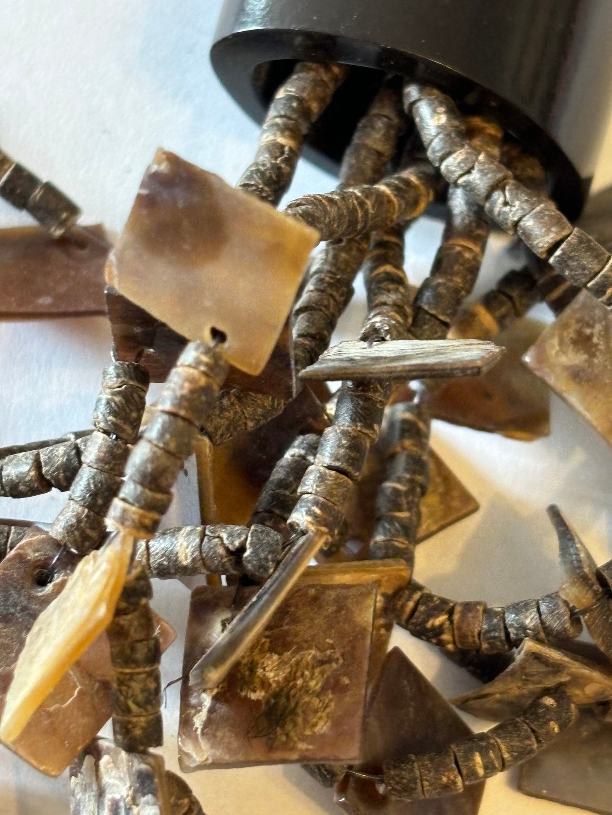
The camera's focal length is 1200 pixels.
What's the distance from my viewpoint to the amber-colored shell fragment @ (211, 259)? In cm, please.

about 12.4 cm

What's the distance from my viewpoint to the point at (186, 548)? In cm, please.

about 14.2 cm

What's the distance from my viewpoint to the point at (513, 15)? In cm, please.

about 15.2 cm

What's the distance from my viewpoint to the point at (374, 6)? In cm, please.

about 15.0 cm

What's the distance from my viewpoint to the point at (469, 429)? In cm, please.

about 17.8 cm

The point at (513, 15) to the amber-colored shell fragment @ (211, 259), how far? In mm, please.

about 57 mm

